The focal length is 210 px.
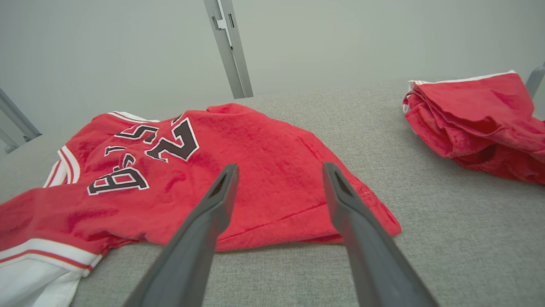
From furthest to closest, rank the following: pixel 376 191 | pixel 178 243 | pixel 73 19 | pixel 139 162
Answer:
pixel 73 19
pixel 139 162
pixel 376 191
pixel 178 243

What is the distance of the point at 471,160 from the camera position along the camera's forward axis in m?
0.193

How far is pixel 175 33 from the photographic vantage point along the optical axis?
0.660 metres

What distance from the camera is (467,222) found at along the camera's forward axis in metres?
0.166

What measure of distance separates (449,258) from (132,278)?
25.7cm

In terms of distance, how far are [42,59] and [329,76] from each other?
3.487 ft

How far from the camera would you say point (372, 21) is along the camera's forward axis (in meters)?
0.587

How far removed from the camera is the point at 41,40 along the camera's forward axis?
699mm

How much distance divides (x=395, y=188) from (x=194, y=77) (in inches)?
29.13

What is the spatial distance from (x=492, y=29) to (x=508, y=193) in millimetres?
693

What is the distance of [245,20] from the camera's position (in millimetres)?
618

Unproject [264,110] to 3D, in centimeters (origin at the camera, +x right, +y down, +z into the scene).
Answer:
(-1.3, -7.6, 37.0)

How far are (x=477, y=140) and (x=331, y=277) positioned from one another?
0.166m

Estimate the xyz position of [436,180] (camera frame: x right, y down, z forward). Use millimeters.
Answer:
(159, 26, 201)

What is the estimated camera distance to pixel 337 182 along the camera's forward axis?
0.310 feet

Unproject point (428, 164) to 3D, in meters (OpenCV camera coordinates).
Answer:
(0.163, 0.012, 0.216)

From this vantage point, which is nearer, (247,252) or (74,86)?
(247,252)

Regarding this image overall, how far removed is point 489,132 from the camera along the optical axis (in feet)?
0.529

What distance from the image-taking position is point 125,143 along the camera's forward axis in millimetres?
289

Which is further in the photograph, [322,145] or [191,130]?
[191,130]

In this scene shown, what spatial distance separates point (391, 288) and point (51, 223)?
292 millimetres

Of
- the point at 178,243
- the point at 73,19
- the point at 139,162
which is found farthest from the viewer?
the point at 73,19

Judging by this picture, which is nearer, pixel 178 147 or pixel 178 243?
pixel 178 243
